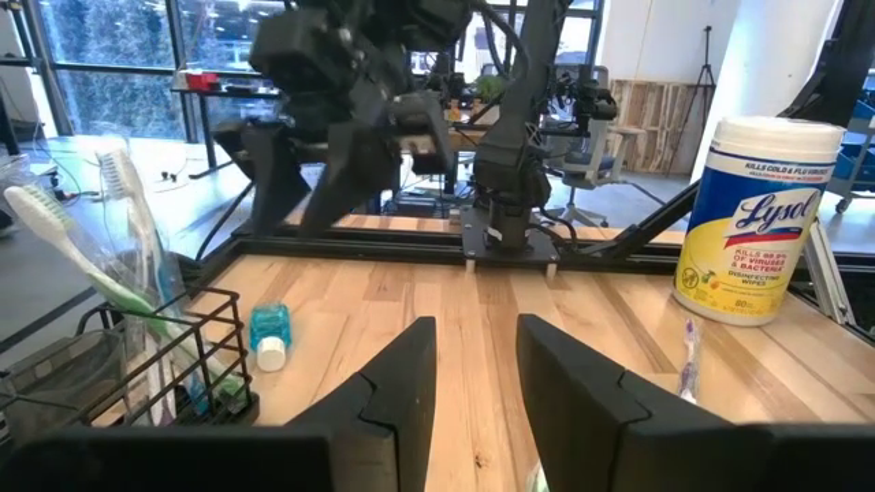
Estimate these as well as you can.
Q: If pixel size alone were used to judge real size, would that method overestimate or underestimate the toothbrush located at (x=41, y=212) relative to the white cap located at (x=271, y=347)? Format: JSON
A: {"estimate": "overestimate"}
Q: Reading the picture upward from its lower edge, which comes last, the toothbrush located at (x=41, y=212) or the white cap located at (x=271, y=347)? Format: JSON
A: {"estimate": "the toothbrush"}
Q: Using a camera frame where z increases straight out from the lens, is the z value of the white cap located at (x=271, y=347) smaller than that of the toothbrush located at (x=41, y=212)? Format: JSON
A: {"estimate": "no"}
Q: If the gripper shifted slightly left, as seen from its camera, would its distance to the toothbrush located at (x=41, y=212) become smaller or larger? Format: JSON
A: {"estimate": "smaller"}
